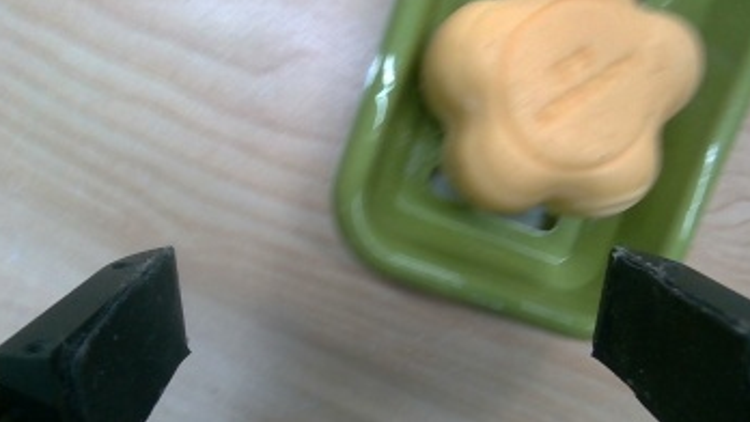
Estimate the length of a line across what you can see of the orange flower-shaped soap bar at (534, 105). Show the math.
Real size: about 6.4 cm
Endpoints: (429, 105), (684, 105)
Size in the image = 684 - 429 = 255 px
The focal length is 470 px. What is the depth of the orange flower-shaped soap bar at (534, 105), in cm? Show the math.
Depth = focal length * real size / size in the image = 470 * 6.4 / 255 = 11.8 cm
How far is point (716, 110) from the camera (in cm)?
12.2
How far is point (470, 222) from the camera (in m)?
0.149
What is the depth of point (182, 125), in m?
0.149
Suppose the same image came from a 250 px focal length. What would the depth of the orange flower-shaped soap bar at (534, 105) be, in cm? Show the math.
Depth = focal length * real size / size in the image = 250 * 6.4 / 255 = 6.3 cm
